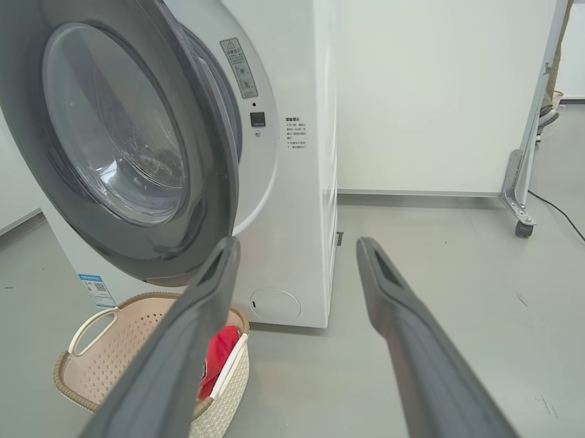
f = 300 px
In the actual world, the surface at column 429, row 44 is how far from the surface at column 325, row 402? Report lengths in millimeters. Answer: 919 mm
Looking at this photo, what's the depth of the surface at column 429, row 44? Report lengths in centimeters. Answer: 83.9 cm
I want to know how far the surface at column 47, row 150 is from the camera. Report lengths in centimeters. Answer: 51.3 cm
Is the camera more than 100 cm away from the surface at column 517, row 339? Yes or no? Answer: no
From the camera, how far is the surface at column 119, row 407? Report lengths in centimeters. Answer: 5.0 cm
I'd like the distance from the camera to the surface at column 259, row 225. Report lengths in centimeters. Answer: 51.8 cm
